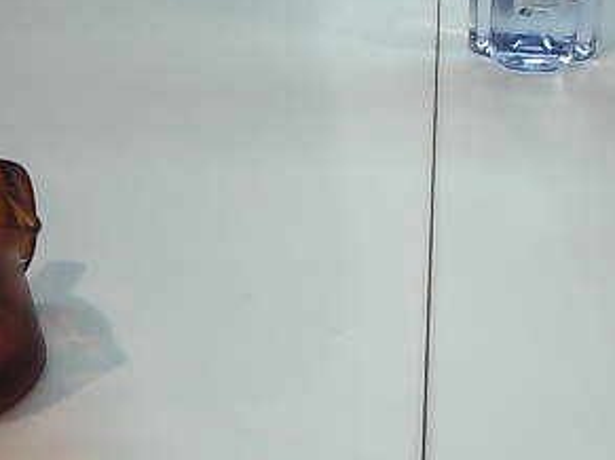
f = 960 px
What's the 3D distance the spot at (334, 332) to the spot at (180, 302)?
about 2.1 inches
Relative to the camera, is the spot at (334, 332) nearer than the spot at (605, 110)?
yes
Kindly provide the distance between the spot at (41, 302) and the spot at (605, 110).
about 9.7 inches
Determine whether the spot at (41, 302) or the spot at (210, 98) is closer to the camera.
the spot at (41, 302)
